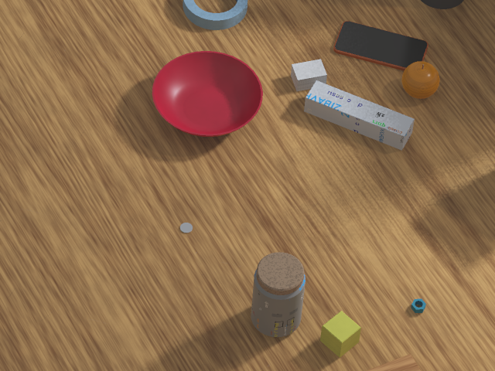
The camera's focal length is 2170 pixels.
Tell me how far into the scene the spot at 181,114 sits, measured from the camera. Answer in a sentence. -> Judging by eye, the spot at 181,114 is 351 cm from the camera.
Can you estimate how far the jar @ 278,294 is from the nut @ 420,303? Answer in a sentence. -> distance from the nut @ 420,303 to the jar @ 278,294 is roughly 26 cm
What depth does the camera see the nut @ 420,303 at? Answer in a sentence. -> The nut @ 420,303 is at a depth of 330 cm.
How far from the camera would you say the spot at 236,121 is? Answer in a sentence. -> The camera sees the spot at 236,121 at a depth of 349 cm.
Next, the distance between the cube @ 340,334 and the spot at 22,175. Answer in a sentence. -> distance from the cube @ 340,334 to the spot at 22,175 is roughly 58 cm
